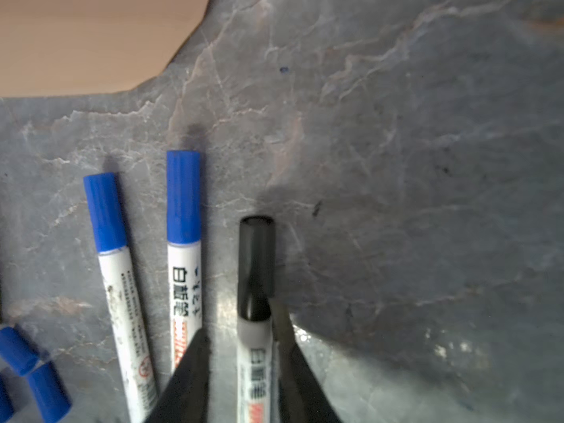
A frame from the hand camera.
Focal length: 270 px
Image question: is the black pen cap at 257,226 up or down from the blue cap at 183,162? down
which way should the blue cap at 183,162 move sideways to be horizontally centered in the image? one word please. right
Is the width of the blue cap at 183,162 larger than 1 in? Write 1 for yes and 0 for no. 0
